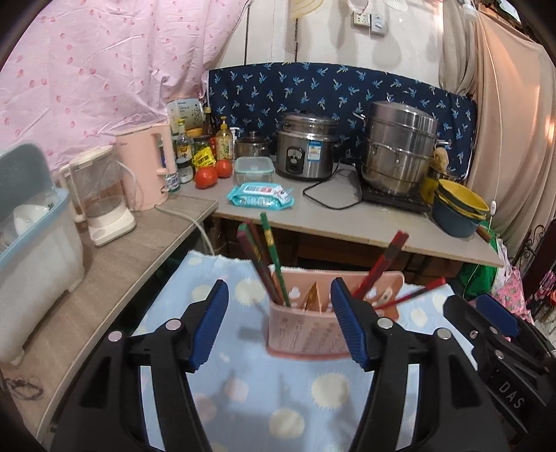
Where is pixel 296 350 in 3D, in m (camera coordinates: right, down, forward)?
(0.028, 0.188, 0.282)

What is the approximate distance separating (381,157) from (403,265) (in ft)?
1.360

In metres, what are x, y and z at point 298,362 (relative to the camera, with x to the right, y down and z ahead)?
(0.032, 0.219, 0.289)

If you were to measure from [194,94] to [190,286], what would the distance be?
40.54 inches

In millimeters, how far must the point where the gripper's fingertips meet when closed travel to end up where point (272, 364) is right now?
239

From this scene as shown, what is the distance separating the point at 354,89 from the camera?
813 mm

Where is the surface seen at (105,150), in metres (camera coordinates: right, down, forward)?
(-0.428, -0.185, 0.374)

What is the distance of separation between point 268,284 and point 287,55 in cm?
118.3

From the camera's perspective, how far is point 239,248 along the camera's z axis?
83.4 centimetres

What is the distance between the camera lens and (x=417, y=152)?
579mm

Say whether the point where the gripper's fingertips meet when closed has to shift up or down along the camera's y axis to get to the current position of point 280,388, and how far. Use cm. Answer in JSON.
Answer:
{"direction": "down", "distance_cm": 20.6}

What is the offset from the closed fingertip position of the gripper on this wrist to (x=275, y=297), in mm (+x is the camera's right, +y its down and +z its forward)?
(-4, 45, 95)

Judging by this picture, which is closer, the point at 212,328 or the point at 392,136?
the point at 212,328

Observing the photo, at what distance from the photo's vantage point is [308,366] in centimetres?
28.2

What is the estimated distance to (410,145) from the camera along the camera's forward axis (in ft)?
1.870

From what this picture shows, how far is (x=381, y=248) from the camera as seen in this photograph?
0.666 meters

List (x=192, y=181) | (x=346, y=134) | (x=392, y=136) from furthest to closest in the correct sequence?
1. (x=346, y=134)
2. (x=192, y=181)
3. (x=392, y=136)

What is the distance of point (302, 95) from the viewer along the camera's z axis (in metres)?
0.900

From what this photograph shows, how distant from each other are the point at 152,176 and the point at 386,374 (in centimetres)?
66.1

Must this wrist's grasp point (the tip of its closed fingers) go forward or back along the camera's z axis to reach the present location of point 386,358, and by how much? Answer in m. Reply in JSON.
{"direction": "back", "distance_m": 0.076}

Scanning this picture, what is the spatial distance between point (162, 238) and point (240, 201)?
0.270 m

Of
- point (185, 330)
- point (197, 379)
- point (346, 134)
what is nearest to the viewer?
point (185, 330)

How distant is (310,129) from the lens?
2.414 ft

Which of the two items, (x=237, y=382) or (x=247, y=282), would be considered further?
(x=247, y=282)

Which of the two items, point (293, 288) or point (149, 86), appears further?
point (149, 86)

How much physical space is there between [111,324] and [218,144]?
2.841 feet

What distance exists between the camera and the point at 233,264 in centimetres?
46.3
